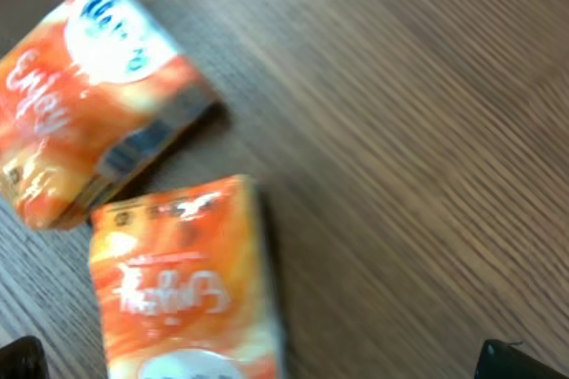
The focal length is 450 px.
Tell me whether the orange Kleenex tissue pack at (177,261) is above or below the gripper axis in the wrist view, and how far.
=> 3 mm up
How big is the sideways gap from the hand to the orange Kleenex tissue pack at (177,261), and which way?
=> 23 mm to the left
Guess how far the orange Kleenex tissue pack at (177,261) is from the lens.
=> ~124 mm
